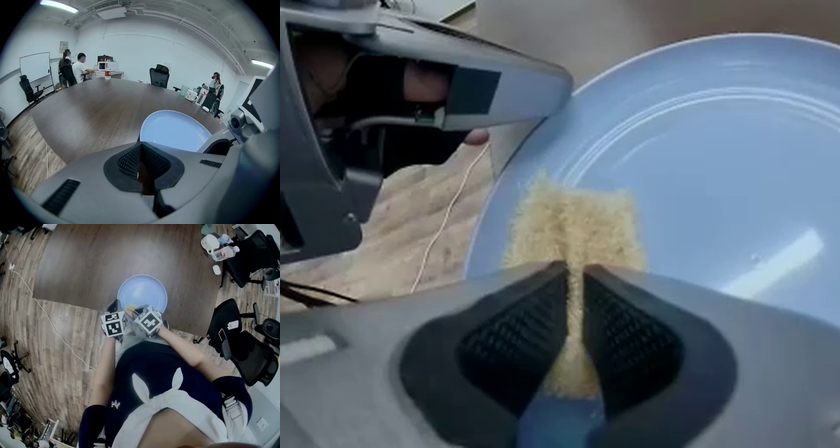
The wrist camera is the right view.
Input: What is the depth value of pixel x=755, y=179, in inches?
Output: The camera is 4.6 inches from pixel x=755, y=179.
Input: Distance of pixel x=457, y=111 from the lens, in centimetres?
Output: Roughly 9.4 centimetres from the viewpoint.
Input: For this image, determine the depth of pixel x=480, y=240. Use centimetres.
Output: Close to 13.6 centimetres.
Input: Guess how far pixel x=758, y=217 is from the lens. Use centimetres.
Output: Roughly 11.3 centimetres.
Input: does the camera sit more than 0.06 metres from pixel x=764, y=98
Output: Yes.
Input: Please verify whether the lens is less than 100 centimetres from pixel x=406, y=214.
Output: No.
